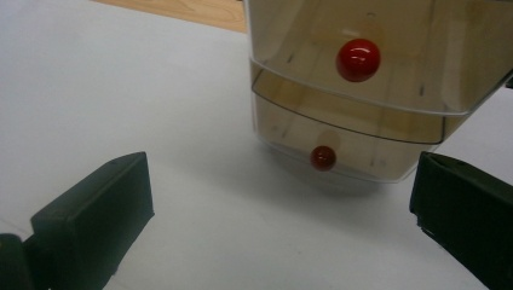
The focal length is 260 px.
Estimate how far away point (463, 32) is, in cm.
16.0
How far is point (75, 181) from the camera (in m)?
0.24
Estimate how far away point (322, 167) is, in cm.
17.9
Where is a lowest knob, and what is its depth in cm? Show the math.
Location: (323, 158)
Edge pixels: (310, 158), (335, 158)
Apparent size = 335 - 310 = 25 px
Real size ≈ 1.7 cm
Depth = focal length × real size / apparent size = 260 × 1.7 / 25 = 17.7 cm
